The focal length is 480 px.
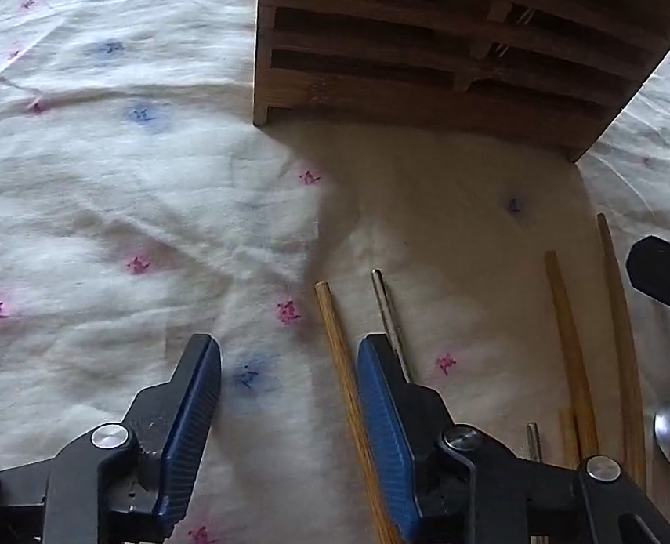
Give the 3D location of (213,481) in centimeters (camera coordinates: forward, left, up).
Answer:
(11.1, 2.9, -5.3)

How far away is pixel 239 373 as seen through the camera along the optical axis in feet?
0.408

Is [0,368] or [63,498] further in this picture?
[0,368]

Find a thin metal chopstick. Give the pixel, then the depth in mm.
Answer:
[389,315], 140 mm

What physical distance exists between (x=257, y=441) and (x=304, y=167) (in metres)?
0.087

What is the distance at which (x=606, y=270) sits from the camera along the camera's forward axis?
6.53 inches

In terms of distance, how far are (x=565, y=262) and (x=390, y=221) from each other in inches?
2.71

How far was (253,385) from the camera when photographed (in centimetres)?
12.4

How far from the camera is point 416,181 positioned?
6.43 inches

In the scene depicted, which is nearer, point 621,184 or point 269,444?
point 269,444

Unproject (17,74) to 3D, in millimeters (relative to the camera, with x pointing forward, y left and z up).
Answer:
(149, 124, 76)

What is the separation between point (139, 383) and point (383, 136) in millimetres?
116

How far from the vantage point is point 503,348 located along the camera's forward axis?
5.66 inches

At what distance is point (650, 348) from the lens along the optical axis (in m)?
0.156

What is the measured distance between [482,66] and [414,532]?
135 millimetres

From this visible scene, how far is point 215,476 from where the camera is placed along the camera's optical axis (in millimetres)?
112

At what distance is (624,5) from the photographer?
116mm

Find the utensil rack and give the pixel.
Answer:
(464, 25)

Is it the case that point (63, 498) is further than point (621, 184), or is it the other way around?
point (621, 184)

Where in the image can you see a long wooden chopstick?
(370, 469)
